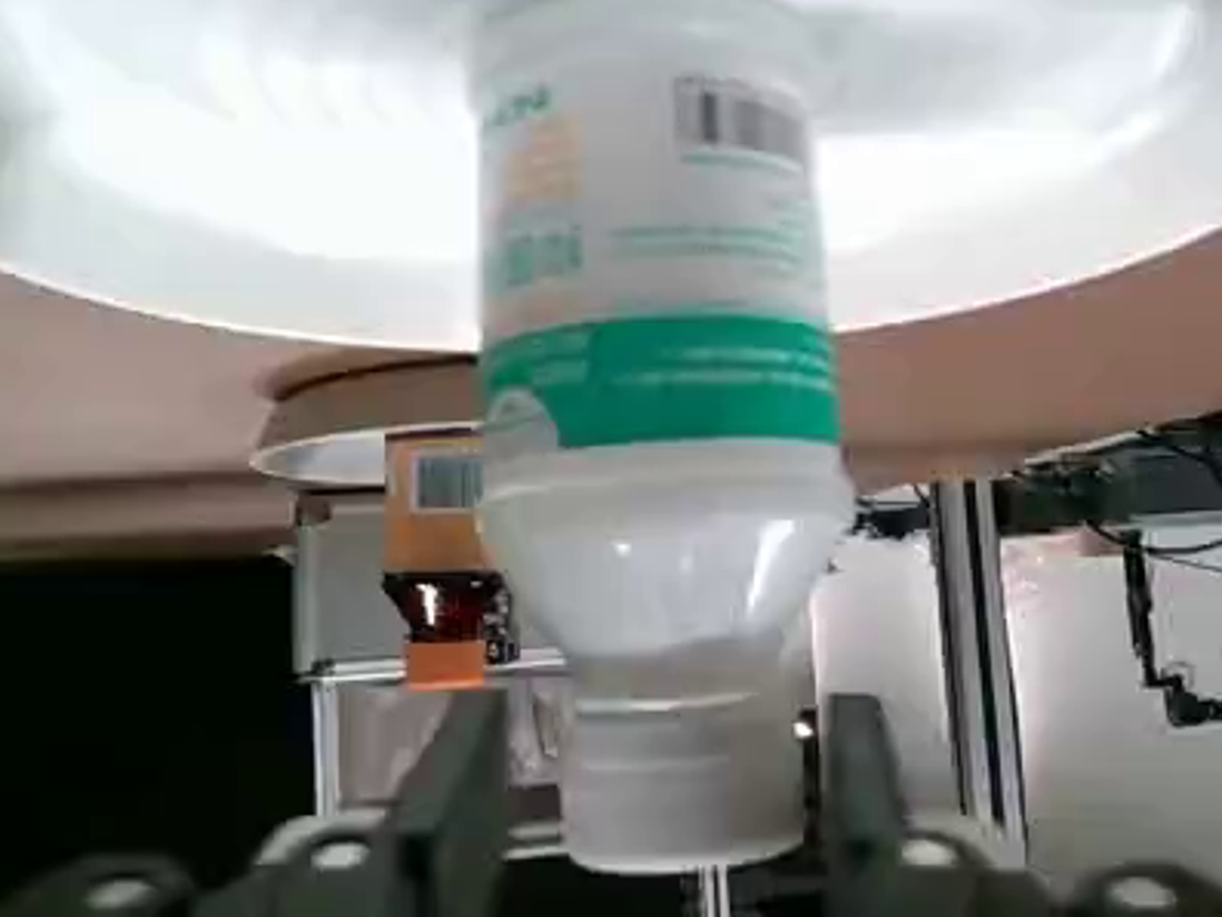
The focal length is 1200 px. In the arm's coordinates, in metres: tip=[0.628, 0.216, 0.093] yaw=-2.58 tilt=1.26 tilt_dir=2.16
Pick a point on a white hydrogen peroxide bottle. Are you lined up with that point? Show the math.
White hydrogen peroxide bottle: at (657, 407)
Spot straight below the gripper: (621, 95)
Offset right in the picture ≈ 0.004 m
Offset up in the picture ≈ 0.033 m, after correcting for the viewing angle (in raw pixels, the point is below the landing spot)
Picture right, in the arm's axes = (cos(yaw), sin(yaw)) = (cos(-2.58), sin(-2.58)) = (-0.846, -0.533)
Picture up, in the arm's axes = (-sin(yaw), cos(yaw)) = (0.533, -0.846)
Move = offset right × picture right + offset up × picture up = 0.004 × (-0.846, -0.533) + 0.033 × (0.533, -0.846) = (0.014, -0.030) m
Target = tip + move = (0.628, 0.216) + (0.014, -0.030) = (0.642, 0.186) m
Length of the move = √(0.014² + (-0.030)²) = 0.033 m
Lined up (within 0.02 m)? 0.033 ≥ 0.02, so no
